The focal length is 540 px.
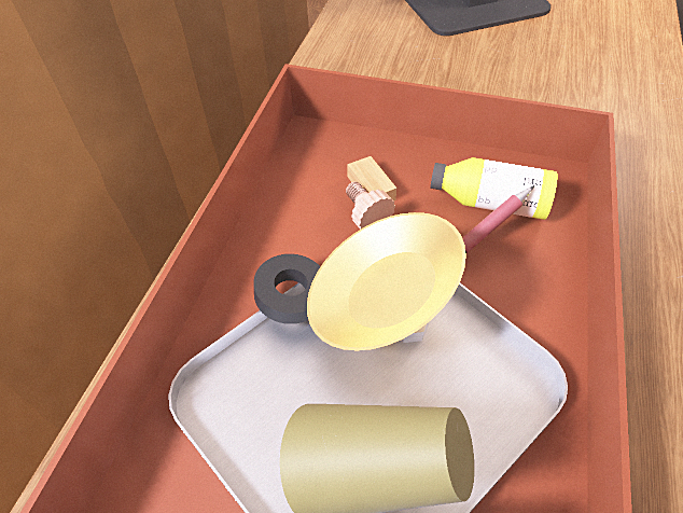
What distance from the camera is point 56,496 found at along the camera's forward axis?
0.392m

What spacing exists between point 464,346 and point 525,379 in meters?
0.063

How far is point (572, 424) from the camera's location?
464mm

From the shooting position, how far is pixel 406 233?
1.698 feet

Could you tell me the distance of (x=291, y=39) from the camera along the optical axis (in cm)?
172.9

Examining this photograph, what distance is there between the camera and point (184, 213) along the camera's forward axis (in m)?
1.296

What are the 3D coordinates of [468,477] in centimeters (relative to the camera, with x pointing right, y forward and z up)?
(7.9, 33.0, -13.9)

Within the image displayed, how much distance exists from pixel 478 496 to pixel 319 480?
16.6cm

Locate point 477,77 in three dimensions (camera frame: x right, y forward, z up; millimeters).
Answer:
(201, 801, 264)

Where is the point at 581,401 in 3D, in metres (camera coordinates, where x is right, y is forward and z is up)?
(0.217, 0.477, -0.131)

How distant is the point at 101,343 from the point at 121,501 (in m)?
0.707

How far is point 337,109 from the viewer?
0.720 meters

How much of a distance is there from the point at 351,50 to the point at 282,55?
907mm

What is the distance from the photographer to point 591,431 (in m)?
0.448

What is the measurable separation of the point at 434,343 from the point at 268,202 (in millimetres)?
263

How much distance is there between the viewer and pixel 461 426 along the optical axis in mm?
339

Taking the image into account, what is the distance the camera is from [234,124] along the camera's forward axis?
1.457m
